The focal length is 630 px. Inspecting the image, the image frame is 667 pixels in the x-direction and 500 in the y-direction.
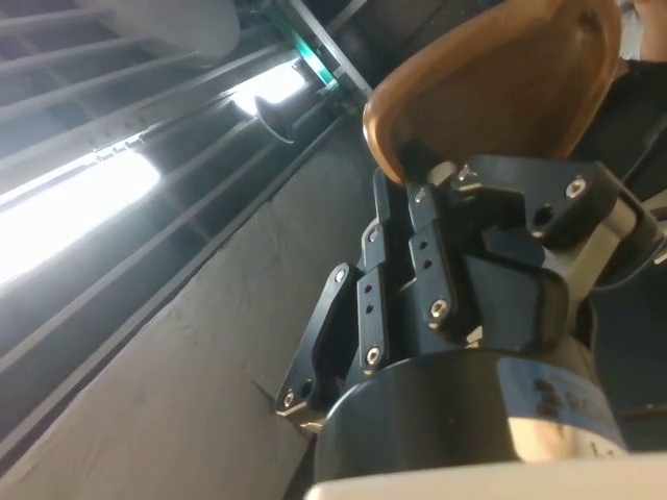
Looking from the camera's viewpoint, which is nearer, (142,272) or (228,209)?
(142,272)

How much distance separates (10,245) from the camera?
6.234ft

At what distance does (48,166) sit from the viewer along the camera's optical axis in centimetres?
213.2

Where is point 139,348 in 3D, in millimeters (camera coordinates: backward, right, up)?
(-2140, -662, -295)

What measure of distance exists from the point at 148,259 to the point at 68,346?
0.522 metres

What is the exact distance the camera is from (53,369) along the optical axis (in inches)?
75.42

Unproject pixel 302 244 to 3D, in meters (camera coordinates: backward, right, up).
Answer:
(-3.230, -0.170, 0.085)

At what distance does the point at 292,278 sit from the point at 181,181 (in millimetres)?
676

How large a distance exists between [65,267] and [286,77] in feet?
7.471

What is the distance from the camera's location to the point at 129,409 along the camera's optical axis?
6.555 feet

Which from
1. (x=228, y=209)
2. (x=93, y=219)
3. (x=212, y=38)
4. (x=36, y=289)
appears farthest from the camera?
(x=212, y=38)

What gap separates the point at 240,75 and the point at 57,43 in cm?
106.8

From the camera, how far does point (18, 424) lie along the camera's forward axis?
1758mm

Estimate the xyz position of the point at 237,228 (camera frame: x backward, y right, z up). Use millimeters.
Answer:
(-2899, -453, 148)

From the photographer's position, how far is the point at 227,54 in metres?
3.514

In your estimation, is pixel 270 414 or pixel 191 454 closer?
pixel 191 454

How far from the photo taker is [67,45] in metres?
2.711

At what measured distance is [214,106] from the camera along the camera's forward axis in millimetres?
3228

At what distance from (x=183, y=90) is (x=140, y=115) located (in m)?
0.401

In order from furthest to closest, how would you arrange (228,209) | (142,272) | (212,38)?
1. (212,38)
2. (228,209)
3. (142,272)

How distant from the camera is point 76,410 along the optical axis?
1.869 metres

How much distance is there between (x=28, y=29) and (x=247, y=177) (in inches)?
44.80

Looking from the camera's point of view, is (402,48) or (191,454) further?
(402,48)
